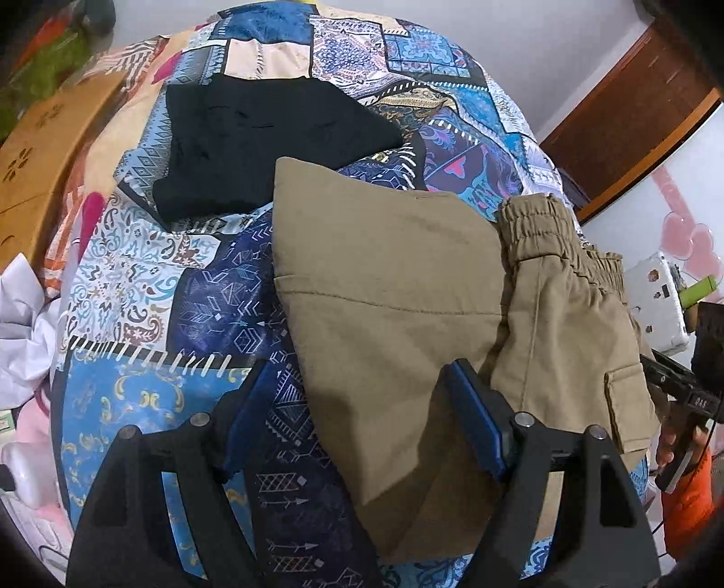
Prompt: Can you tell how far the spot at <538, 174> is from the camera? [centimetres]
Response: 44.4 centimetres

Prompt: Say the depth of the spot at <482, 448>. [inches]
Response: 2.7 inches

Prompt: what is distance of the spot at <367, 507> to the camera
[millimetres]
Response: 81 millimetres

